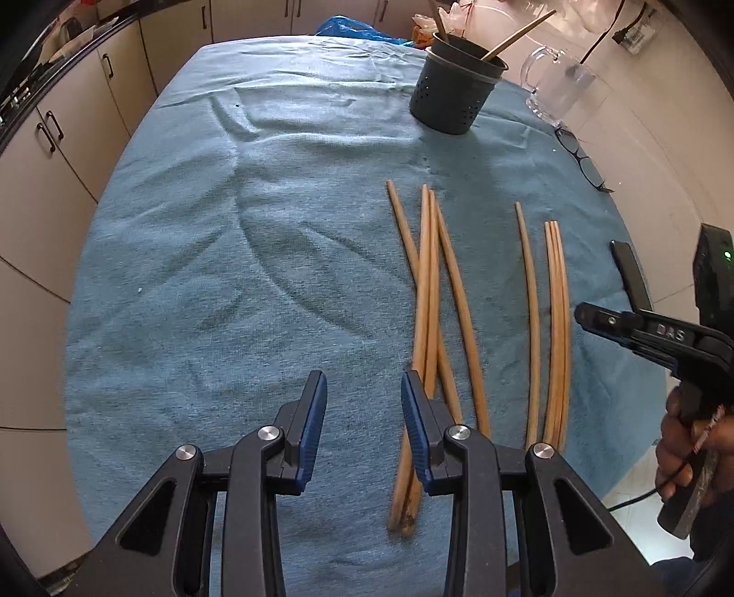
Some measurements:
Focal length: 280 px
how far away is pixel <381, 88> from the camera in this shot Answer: 26.6 centimetres
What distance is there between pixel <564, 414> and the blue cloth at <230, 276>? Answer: 26.5 centimetres
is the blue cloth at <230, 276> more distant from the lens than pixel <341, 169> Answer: no
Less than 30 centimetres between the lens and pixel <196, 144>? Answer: yes
